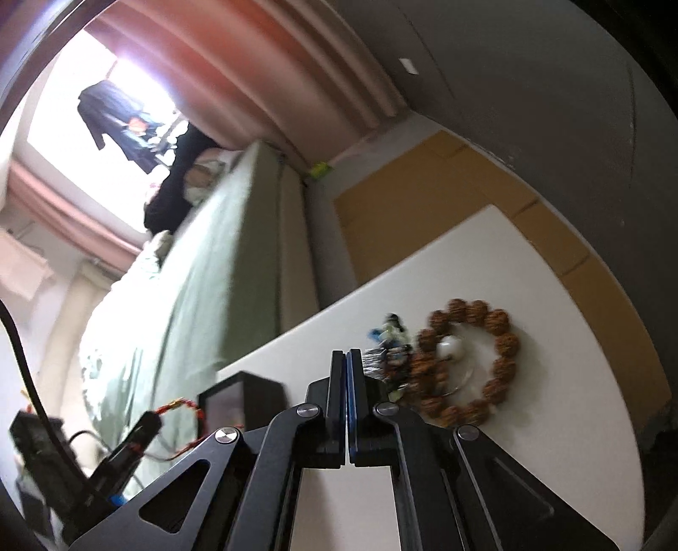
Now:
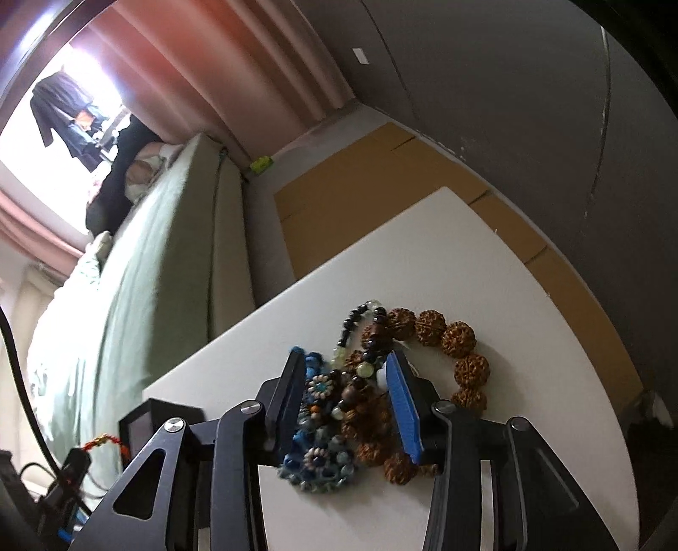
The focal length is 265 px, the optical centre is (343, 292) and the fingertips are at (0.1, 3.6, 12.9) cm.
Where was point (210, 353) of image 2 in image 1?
[288, 341]
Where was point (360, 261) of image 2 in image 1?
[417, 273]
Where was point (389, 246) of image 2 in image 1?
[443, 261]
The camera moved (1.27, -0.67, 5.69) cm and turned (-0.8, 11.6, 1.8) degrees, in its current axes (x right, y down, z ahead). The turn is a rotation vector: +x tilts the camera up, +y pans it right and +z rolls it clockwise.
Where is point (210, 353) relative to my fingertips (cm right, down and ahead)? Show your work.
In image 1: (288, 341)
Lens distortion: too large to triangulate
Estimated depth ≈ 23.7 cm
Right of the camera ≈ -13.4 cm
Down from the camera ≈ 6.2 cm
From the fingertips = (right, down, depth) - fingertips = (-13.4, 6.2, 23.7) - (0.1, 3.6, 12.9) = (-13.5, 2.6, 10.8) cm
Between the fingers? no
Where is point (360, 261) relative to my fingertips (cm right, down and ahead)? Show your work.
In image 1: (417, 273)
Lens distortion: small
Without the rotation = (417, 273) rotated by (0.8, -11.6, -1.8) degrees = (361, 269)
Shift in y = 269 - 261 = 8 px, too small to triangulate
Estimated depth ≈ 19.8 cm
Right of the camera = (x - centre x) × depth / focal length = (360 - 343) × 19.8 / 265 = 1.3 cm
Down from the camera = (y - centre y) × depth / focal length = (261 - 292) × 19.8 / 265 = -2.3 cm
From the fingertips = (right, down, depth) - fingertips = (1.3, -2.3, 19.8) - (0.1, 3.6, 12.9) = (1.2, -5.9, 6.9) cm
Between the fingers? no
